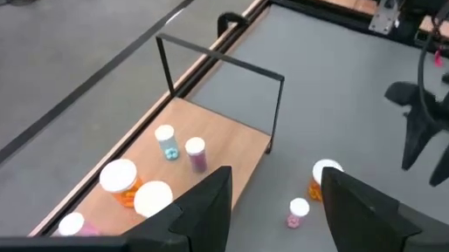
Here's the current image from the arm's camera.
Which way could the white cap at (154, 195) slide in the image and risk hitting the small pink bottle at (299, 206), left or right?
Right.
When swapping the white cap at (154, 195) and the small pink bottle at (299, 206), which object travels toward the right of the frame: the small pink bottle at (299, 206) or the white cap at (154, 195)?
The white cap.
